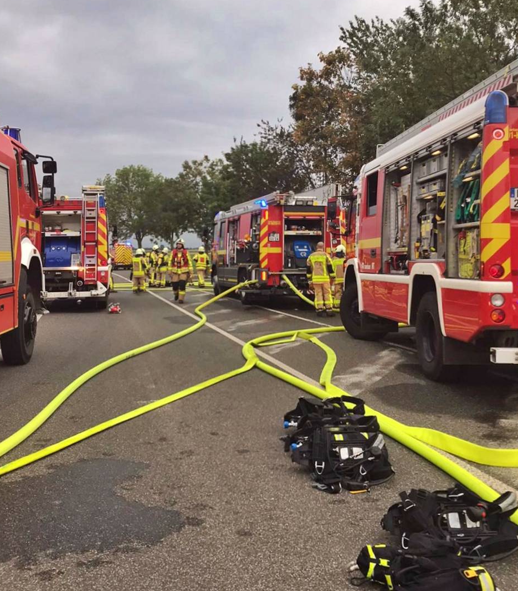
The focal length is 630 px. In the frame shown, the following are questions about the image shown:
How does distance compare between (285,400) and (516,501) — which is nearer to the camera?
(516,501)

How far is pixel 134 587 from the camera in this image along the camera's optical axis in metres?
2.68

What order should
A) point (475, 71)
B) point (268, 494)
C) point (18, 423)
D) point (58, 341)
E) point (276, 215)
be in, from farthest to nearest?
point (475, 71), point (276, 215), point (58, 341), point (18, 423), point (268, 494)

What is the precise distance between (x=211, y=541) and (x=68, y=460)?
1.69m

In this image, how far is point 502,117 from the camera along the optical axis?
5.56 metres

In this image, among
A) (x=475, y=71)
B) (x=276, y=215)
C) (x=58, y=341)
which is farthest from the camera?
(x=475, y=71)

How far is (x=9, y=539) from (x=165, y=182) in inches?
2554

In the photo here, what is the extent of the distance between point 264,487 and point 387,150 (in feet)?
21.7

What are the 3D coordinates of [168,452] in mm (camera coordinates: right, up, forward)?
(-649, -1125, 4534)

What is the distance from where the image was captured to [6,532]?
3.23 m

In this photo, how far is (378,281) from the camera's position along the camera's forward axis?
28.8 feet

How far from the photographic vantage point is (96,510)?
3.50m

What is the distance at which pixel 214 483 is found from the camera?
3907 millimetres

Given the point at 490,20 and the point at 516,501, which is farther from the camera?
the point at 490,20

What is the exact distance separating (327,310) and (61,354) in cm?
707

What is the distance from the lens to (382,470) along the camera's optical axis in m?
3.92

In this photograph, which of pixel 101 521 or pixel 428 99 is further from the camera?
pixel 428 99

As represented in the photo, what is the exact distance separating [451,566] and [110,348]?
767 centimetres

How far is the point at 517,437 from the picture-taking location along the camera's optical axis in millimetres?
4837

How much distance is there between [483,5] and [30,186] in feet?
70.6

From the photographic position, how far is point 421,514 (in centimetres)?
300

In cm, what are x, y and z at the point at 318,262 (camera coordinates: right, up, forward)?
(130, 74, 1388)

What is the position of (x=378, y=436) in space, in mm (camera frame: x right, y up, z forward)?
(775, -921, 4149)
